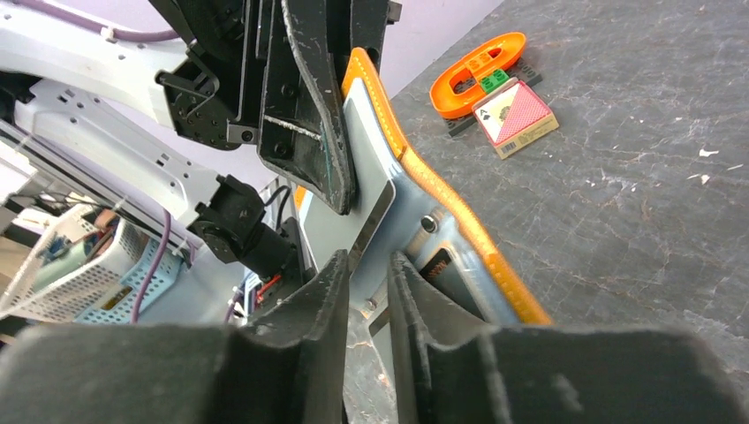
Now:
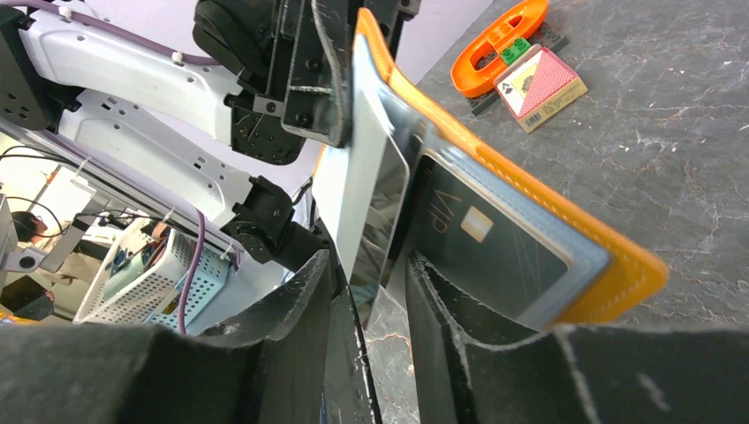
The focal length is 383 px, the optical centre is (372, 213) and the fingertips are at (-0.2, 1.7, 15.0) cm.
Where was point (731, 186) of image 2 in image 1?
[680, 227]
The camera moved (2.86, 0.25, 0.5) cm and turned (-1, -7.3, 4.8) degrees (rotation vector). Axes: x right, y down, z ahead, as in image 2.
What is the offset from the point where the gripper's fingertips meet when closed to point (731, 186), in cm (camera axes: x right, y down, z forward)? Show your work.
Same point in image 1: (680, 227)
Lens distortion: small
Corrected for the turn = (680, 227) rotated by (1, 7.3, -4.8) degrees = (770, 190)
Disparity in x = 770 - 731 = 39 px
Pixels from centre = 770 - 372 = 398 px
Depth = (focal length * move right - pixels from centre * move ahead) / disparity = (383 * 2.86 - 398 * 0.5) / 39 = (1095.38 - 199) / 39 = 896.38 / 39 = 23.0 cm
Right of the camera ≈ 21.8 cm
Down from the camera ≈ -1.6 cm
From the fingertips = (right, down, depth) - fingertips = (21.8, -1.6, 23.0) - (-0.2, 1.7, 15.0) = (22.0, -3.3, 8.0) cm
Is that point where the fingertips would close? no
